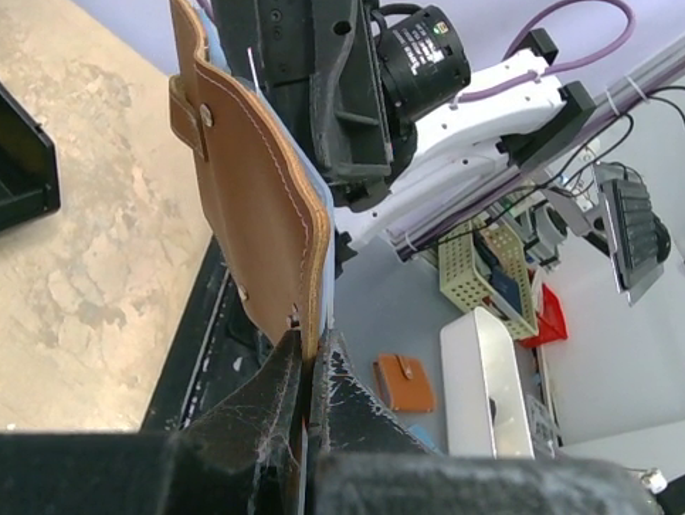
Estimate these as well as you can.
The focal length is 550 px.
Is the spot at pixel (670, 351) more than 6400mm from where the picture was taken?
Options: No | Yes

No

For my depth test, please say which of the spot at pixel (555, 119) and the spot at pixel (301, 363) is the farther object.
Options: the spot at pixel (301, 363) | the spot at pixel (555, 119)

the spot at pixel (555, 119)

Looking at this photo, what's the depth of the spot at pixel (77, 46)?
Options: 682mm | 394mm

682mm

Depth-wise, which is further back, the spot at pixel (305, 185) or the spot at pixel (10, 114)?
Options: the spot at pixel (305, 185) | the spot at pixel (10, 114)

the spot at pixel (10, 114)

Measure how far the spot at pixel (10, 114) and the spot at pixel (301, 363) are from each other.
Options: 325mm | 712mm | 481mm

481mm

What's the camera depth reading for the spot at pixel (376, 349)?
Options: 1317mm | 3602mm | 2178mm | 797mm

797mm

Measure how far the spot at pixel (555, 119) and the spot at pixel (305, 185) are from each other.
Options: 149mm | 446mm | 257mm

446mm

